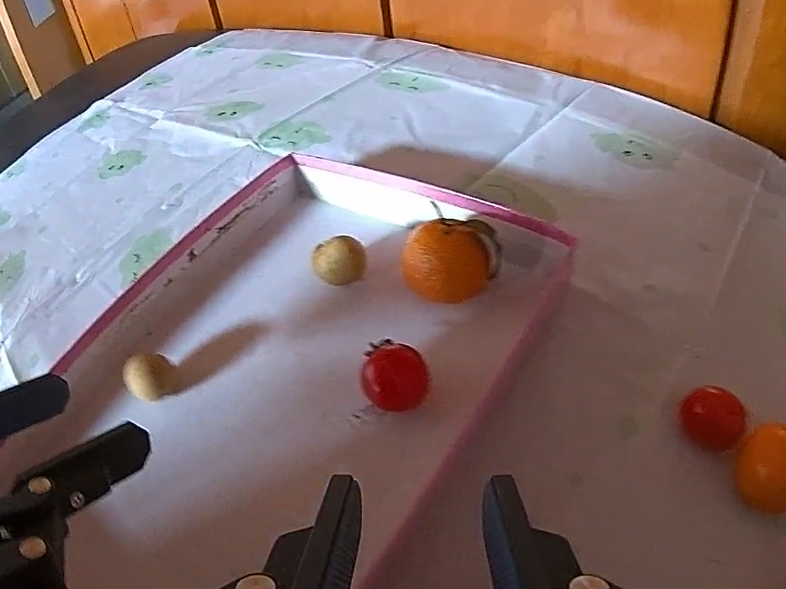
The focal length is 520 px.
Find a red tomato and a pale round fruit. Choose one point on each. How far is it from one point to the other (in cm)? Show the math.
Red tomato: at (395, 378), depth ≈ 20.4 cm
Pale round fruit: at (338, 260), depth ≈ 24.8 cm
Gap across the image ≈ 6.3 cm
Depth gap = 24.8 − 20.4 = 4.4 cm
Straight-line distance = √(gap across the image² + depth gap²) = √(6.3² + 4.4²) = 7.7 cm
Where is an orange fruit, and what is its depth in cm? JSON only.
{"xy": [774, 467], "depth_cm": 17.0}
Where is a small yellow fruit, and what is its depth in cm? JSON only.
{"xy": [151, 376], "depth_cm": 22.4}
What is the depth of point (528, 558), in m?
0.085
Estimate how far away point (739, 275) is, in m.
0.260
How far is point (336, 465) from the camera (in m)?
0.207
